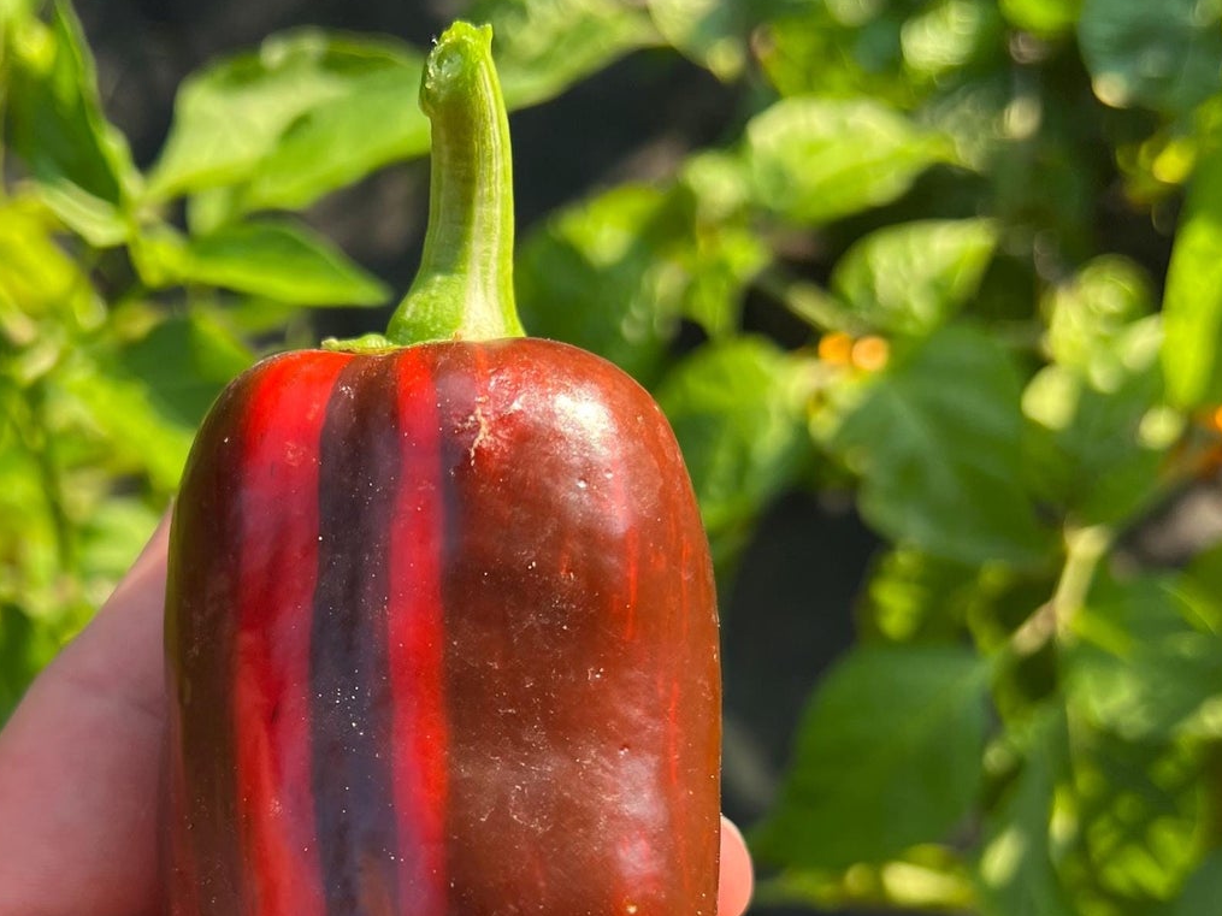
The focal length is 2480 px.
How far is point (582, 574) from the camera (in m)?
0.257
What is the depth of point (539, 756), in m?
0.256
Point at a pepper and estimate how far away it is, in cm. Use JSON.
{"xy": [437, 834], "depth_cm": 25.5}
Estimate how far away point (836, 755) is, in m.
0.334
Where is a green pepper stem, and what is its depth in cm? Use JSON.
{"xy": [464, 201], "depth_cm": 27.7}
